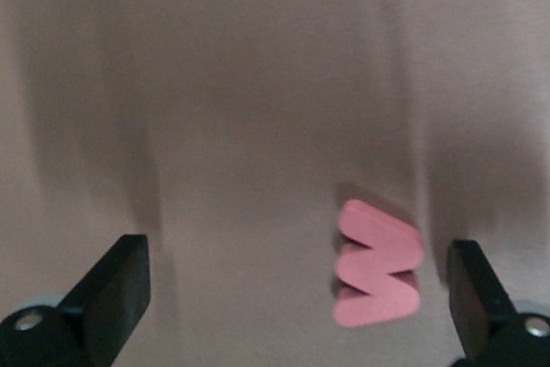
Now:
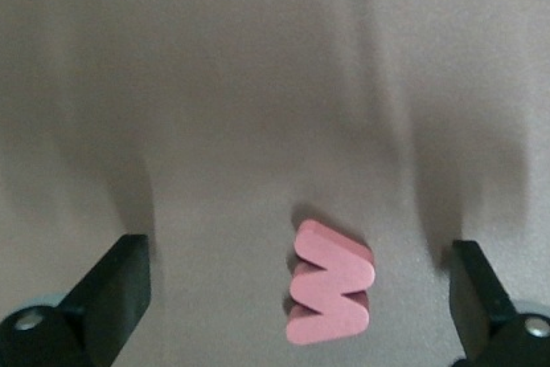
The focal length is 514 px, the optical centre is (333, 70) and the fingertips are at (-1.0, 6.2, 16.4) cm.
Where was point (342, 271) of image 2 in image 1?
[388, 250]
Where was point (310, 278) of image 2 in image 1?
[356, 258]
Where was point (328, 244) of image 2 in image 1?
[373, 222]
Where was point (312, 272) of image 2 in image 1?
[358, 251]
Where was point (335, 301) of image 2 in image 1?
[382, 281]
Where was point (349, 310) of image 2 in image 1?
[398, 291]
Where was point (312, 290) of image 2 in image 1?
[359, 270]
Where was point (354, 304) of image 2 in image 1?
[402, 284]
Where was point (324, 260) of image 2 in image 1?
[370, 239]
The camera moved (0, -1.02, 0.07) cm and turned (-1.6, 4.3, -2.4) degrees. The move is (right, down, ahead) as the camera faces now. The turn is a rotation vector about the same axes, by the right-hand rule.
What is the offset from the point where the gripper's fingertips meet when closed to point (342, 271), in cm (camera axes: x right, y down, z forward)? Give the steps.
Same point in image 1: (388, 250)
Lens distortion: small
Without the rotation = (388, 250) rotated by (1.6, -4.3, 2.4) degrees = (342, 235)
Parallax in y = 235 - 271 = -36 px
Pixels from centre = 235 - 70 = 165 px
Depth = (focal length · move down - pixels from centre · move ahead) / parallax = (514 · (-1.02) - 165 · 0.07) / (-36) = (-524.28 - 11.55) / (-36) = -535.83 / (-36) = 14.9 cm
Right of the camera = (x - centre x) · depth / focal length = (342 - 333) · 14.9 / 514 = 0.3 cm
Down from the camera = (y - centre y) · depth / focal length = (271 - 70) · 14.9 / 514 = 5.8 cm
Offset = (right, down, depth) - fingertips = (0.3, 5.8, 14.9) - (-1.0, 6.2, 16.4) = (1.3, -0.4, -1.5) cm
Between the fingers? yes
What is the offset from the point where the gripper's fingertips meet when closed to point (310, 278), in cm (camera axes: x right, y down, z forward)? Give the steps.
Same point in image 1: (356, 258)
Lens distortion: small
Without the rotation = (356, 258) rotated by (1.6, -4.3, 2.4) degrees = (310, 242)
Parallax in y = 242 - 278 = -36 px
Pixels from centre = 242 - 70 = 172 px
Depth = (focal length · move down - pixels from centre · move ahead) / parallax = (514 · (-1.02) - 172 · 0.07) / (-36) = (-524.28 - 12.04) / (-36) = -536.32 / (-36) = 14.9 cm
Right of the camera = (x - centre x) · depth / focal length = (310 - 333) · 14.9 / 514 = -0.7 cm
Down from the camera = (y - centre y) · depth / focal length = (278 - 70) · 14.9 / 514 = 6.0 cm
Offset = (right, down, depth) - fingertips = (-0.7, 6.0, 14.9) - (-1.0, 6.2, 16.4) = (0.3, -0.2, -1.5) cm
Between the fingers? yes
